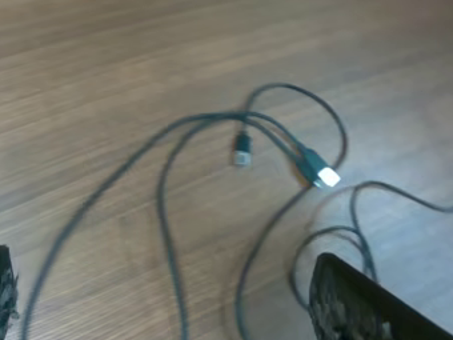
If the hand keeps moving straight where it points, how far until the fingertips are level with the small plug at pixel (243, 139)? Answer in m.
That'd be 0.31 m.
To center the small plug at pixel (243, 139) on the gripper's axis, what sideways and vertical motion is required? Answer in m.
It's 0.07 m right and 0.14 m down.
